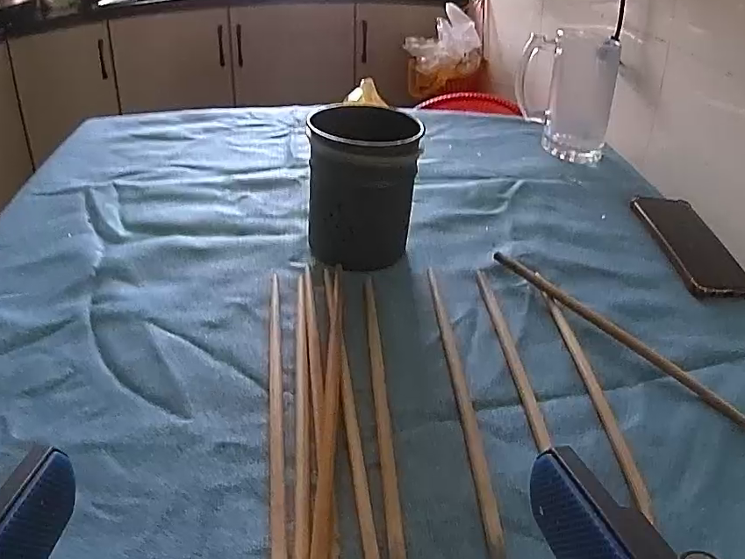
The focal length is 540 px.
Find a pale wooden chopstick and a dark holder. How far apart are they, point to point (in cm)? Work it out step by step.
Pale wooden chopstick: pixel (485, 290), depth ≈ 36.8 cm
Dark holder: pixel (363, 159), depth ≈ 33.3 cm
Difference across the image ≈ 12.2 cm
Depth difference = 36.8 - 33.3 = 3.5 cm
Total distance = √(difference across the image² + depth difference²) = √(12.2² + 3.5²) = 12.7 cm
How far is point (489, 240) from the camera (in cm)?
42.6
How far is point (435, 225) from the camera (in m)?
0.443
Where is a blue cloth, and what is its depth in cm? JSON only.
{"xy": [100, 325], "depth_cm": 33.9}
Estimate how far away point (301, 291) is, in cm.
36.5
